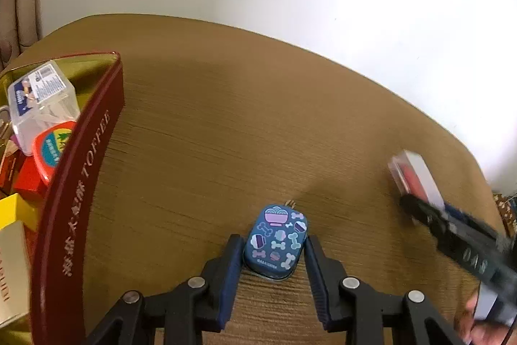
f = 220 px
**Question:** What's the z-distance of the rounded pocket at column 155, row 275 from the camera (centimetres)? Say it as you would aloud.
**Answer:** no rounded pocket in this image

